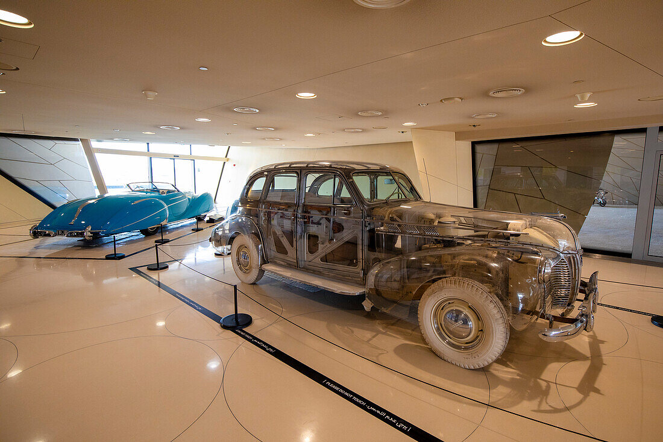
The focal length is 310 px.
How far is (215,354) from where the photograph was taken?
3139mm

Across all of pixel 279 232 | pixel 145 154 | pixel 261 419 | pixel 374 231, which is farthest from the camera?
pixel 145 154

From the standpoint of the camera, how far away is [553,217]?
351 cm

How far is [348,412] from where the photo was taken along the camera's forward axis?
7.85 feet

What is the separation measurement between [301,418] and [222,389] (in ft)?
2.54

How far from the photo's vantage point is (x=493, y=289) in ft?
9.14

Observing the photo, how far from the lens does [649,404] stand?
96.5 inches

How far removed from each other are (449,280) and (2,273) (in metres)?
7.57

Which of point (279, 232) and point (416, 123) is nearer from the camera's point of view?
point (279, 232)

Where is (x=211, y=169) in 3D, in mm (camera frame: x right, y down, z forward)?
(-7825, -3334, 19859)

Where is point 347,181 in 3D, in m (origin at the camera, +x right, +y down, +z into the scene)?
(0.21, -0.52, 4.03)

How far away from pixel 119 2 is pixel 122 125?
6.85 meters

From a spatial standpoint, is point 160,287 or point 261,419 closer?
point 261,419

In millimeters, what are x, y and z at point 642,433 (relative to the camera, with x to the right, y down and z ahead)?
(2207, 1504, 2164)

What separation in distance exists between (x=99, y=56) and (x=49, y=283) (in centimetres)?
421

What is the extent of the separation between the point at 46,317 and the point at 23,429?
7.23 feet

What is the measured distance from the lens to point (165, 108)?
541cm

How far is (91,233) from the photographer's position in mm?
6902

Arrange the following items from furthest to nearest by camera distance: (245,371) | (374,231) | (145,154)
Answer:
(145,154), (374,231), (245,371)

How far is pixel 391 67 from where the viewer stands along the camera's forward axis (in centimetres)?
310

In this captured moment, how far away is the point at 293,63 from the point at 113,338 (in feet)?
11.7

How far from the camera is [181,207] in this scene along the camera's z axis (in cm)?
960
